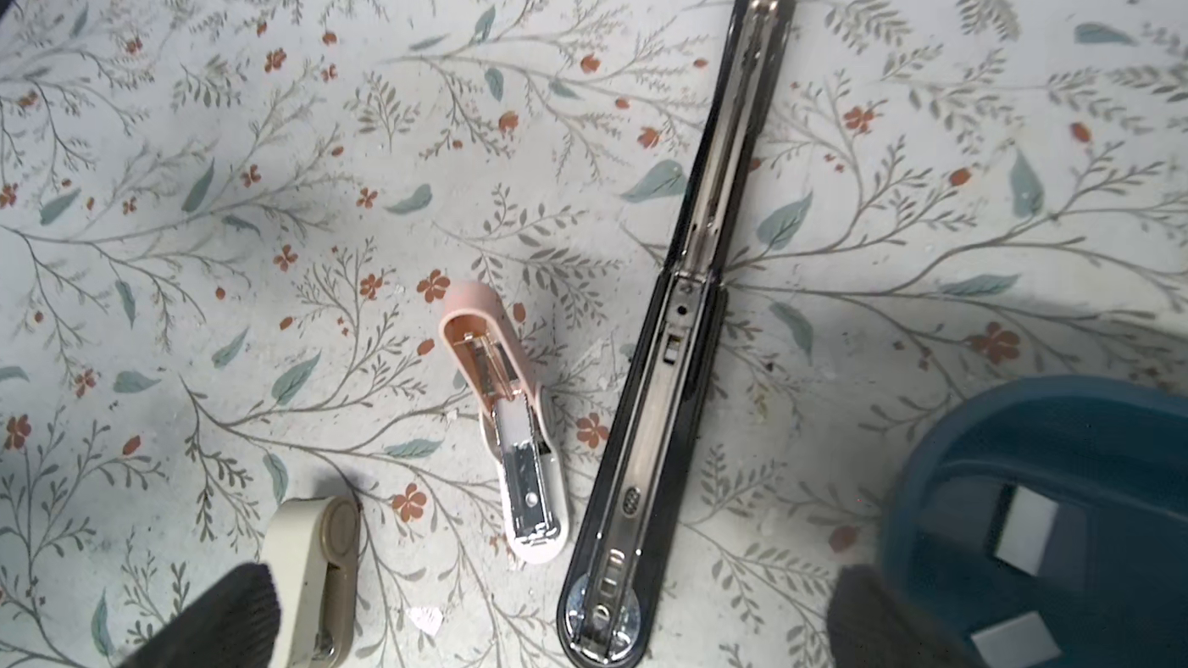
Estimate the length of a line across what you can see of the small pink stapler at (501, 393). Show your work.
Actual span ≈ 11.4 cm
Opposite edges: (465, 282), (554, 556)
Span in pixels = √((554 − 465)² + (556 − 282)²) = 288 px
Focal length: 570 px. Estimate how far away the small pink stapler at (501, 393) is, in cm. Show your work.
Depth = focal length × actual span / span in pixels = 570 × 11.4 / 288 = 22.6 cm
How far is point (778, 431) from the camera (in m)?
0.23
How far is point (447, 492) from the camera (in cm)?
25.5
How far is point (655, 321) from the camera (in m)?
0.23
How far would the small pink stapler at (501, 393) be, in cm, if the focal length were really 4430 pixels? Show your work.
Depth = focal length × actual span / span in pixels = 4430 × 11.4 / 288 = 175.4 cm
